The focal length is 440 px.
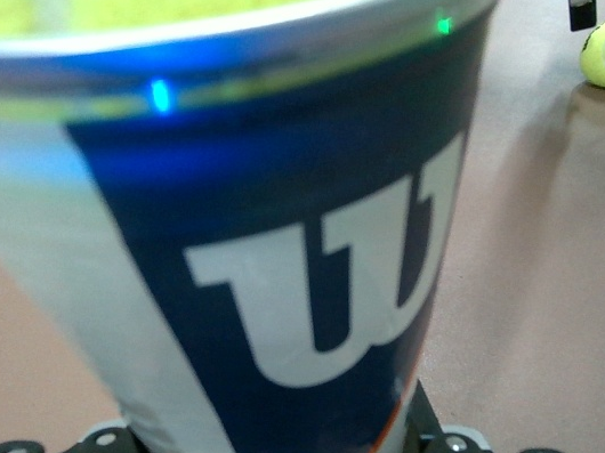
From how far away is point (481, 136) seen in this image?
0.40 meters

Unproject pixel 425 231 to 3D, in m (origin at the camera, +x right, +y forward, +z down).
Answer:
(0.021, 0.077, 0.001)

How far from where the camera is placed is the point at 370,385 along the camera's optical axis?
0.08 m

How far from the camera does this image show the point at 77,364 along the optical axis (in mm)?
254

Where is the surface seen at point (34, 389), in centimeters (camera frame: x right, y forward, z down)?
(-14.7, 24.4, 9.0)

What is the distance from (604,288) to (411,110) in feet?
0.88

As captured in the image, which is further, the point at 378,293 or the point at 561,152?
the point at 561,152

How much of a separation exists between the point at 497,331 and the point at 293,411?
207 mm

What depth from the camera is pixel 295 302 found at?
0.222 ft

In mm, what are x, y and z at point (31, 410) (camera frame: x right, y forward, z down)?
(-143, 235, 98)

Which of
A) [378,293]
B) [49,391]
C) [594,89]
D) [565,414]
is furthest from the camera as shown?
[594,89]

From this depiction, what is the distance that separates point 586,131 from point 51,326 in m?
0.46

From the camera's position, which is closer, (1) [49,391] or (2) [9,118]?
(2) [9,118]

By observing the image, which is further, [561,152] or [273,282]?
[561,152]

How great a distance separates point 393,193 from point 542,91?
1.566 feet

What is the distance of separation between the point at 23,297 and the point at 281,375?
0.29 meters

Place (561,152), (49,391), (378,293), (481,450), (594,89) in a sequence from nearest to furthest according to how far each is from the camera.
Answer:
1. (378,293)
2. (481,450)
3. (49,391)
4. (561,152)
5. (594,89)

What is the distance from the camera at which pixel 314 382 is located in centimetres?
7.5

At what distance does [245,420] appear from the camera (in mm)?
75

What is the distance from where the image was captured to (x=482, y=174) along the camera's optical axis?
1.176 ft

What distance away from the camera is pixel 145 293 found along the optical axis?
62 millimetres

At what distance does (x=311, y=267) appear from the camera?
6.6cm

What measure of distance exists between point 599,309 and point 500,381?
0.274 ft
